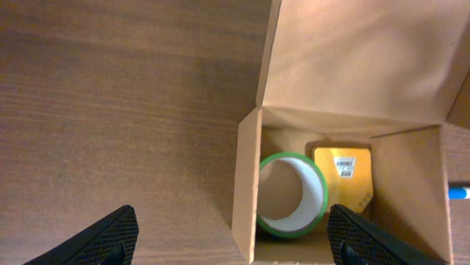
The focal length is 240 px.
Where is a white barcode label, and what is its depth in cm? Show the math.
Pixel: (345, 163)
Endpoints: (344, 157), (344, 177)
Apparent size = 177 - 157 = 20 px
Physical size: about 2.6 cm
Depth = focal length * physical size / apparent size = 240 * 2.6 / 20 = 31.2 cm
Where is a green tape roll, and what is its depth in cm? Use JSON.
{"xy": [289, 227], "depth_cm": 25.9}
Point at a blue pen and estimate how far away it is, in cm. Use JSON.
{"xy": [456, 192], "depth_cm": 32.7}
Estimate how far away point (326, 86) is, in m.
0.211
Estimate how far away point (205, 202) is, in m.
0.291
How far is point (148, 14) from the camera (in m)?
0.315
